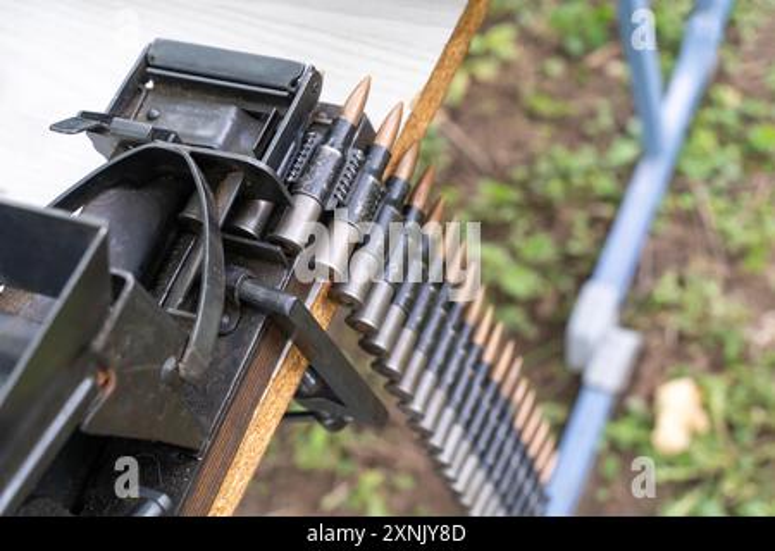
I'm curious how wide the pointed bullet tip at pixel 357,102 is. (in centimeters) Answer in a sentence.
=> I'd estimate 0.8 centimeters.
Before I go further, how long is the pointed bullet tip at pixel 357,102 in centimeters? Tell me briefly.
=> Around 2.3 centimeters long.
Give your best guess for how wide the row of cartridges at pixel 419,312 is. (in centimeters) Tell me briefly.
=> 7.0 centimeters or so.
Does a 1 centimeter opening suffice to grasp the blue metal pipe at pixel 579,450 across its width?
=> no
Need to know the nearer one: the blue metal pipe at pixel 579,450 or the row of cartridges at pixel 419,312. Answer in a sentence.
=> The row of cartridges is closer to the camera.
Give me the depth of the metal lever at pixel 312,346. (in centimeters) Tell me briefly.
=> 66.2 centimeters.
